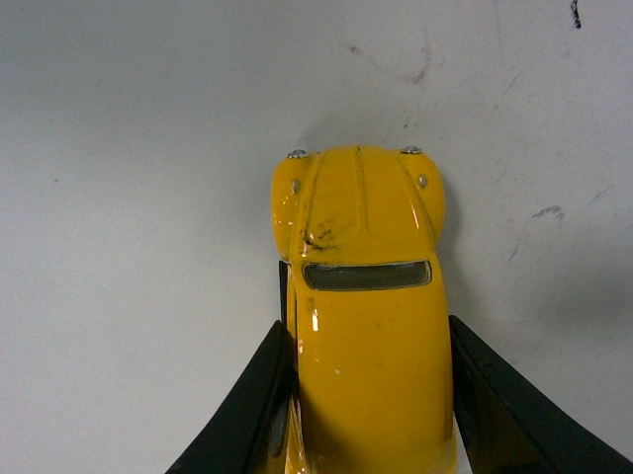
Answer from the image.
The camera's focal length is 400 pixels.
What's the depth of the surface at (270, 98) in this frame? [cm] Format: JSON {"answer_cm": 12.3}
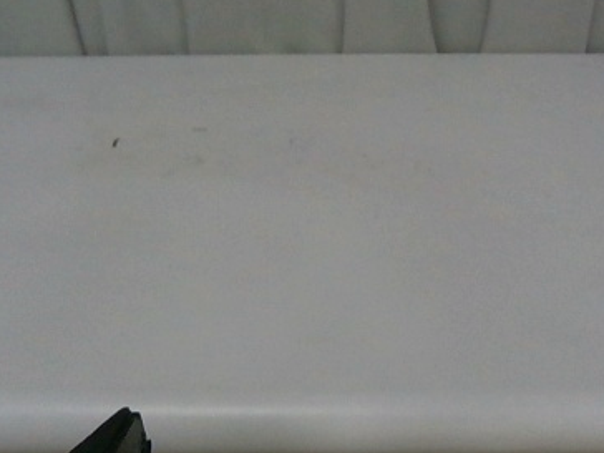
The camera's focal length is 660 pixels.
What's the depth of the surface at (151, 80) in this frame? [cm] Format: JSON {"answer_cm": 58.7}
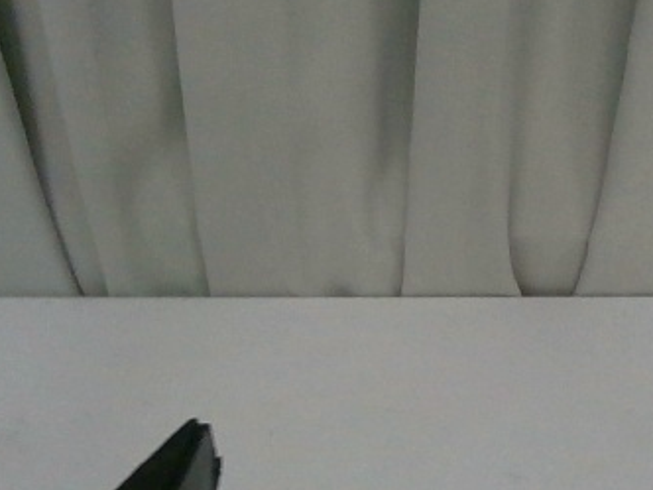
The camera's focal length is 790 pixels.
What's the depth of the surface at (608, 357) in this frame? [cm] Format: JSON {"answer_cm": 52.2}
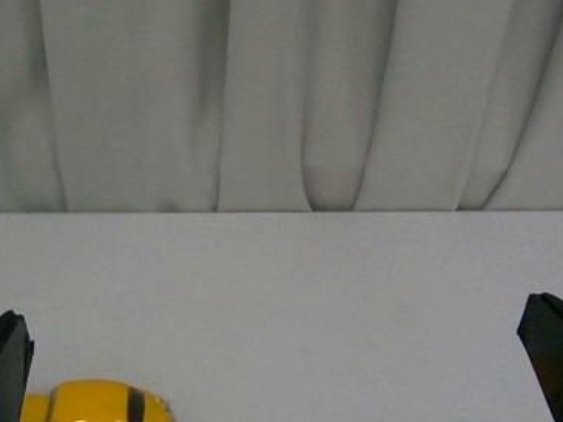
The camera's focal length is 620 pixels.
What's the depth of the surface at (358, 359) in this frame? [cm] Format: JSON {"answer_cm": 45.7}
